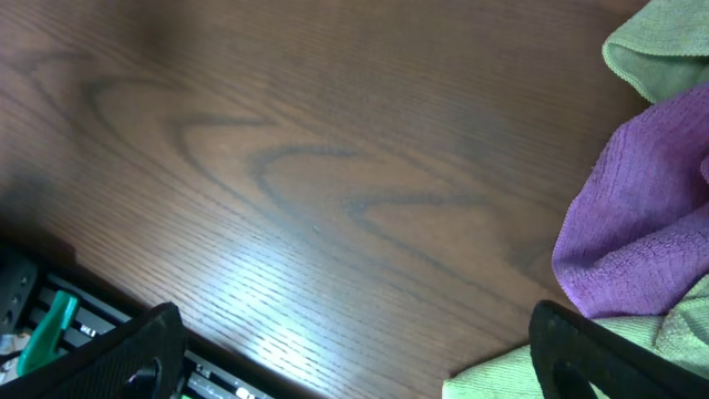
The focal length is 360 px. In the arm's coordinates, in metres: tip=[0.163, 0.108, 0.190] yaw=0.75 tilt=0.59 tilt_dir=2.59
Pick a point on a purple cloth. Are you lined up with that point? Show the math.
Purple cloth: at (632, 249)
Going straight down, the gripper lands at: (396, 274)
Offset right in the image ≈ 0.154 m
Offset up in the image ≈ 0.021 m
Image right, in the arm's axes = (cos(yaw), sin(yaw)) = (cos(0.75), sin(0.75)) = (0.732, 0.682)
Image up, in the arm's axes = (-sin(yaw), cos(yaw)) = (-0.682, 0.732)
Move = offset right · image right + offset up · image up = 0.154 · (0.732, 0.682) + 0.021 · (-0.682, 0.732) = (0.098, 0.120) m
Goal = tip + move = (0.163, 0.108) + (0.098, 0.120) = (0.261, 0.228) m
Length of the move = √(0.098² + 0.120²) = 0.155 m
Lined up (within 0.02 m)? 0.155 ≥ 0.02, so no
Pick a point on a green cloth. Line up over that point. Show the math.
Green cloth: at (672, 336)
Going straight down, the gripper lands at: (396, 274)
Offset right in the image ≈ 0.173 m
Offset up in the image ≈ -0.033 m
Image right, in the arm's axes = (cos(yaw), sin(yaw)) = (cos(0.75), sin(0.75)) = (0.732, 0.682)
Image up, in the arm's axes = (-sin(yaw), cos(yaw)) = (-0.682, 0.732)
Move = offset right · image right + offset up · image up = 0.173 · (0.732, 0.682) + (-0.033) · (-0.682, 0.732) = (0.149, 0.094) m
Goal = tip + move = (0.163, 0.108) + (0.149, 0.094) = (0.312, 0.202) m
Length of the move = √(0.149² + 0.094²) = 0.176 m
Lined up before the move (within 0.02 m)? 0.176 ≥ 0.02, so no
